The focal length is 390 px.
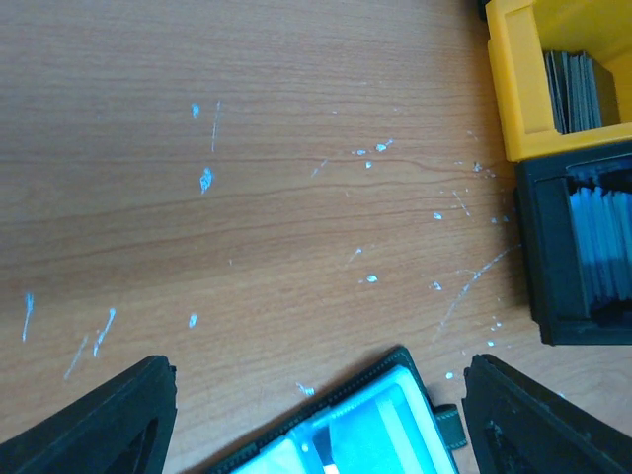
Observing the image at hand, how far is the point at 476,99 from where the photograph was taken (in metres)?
0.293

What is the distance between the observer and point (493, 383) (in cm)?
8.3

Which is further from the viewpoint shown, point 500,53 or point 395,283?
point 500,53

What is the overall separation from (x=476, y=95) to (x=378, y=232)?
0.484 ft

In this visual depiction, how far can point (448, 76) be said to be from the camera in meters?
0.285

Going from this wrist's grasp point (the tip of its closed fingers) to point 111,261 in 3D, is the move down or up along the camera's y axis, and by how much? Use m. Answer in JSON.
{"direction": "up", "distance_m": 0.024}

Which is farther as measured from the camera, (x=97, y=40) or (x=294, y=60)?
(x=294, y=60)

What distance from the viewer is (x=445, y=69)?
285 millimetres

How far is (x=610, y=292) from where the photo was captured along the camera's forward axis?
0.259 metres

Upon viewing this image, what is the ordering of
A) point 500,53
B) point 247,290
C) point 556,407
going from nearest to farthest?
point 556,407, point 247,290, point 500,53

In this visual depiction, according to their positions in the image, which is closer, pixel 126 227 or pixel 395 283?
pixel 126 227

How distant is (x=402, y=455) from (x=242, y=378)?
0.301ft

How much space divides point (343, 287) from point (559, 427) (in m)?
0.161

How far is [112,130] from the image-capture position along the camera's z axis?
0.608 ft

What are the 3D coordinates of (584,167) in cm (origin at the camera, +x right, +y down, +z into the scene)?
(17.2, -4.5, 24.3)

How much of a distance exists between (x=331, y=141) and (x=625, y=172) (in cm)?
21.1

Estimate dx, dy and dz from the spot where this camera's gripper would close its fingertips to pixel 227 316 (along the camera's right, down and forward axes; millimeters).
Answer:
(-44, 4, 97)

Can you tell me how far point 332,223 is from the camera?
0.737 feet

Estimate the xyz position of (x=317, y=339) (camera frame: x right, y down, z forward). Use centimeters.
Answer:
(0.2, 5.5, 20.9)

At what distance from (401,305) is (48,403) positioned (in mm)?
181

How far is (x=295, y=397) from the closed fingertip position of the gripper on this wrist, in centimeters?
11.4

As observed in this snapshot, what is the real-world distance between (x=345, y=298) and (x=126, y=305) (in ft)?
0.368

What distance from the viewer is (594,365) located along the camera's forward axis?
295 millimetres

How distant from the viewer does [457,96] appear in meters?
0.285

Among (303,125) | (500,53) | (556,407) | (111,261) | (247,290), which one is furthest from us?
(500,53)

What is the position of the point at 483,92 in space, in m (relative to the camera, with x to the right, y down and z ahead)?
(0.132, -0.113, 0.298)

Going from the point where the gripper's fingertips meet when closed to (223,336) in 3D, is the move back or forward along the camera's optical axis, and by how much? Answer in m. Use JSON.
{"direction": "forward", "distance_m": 0.094}
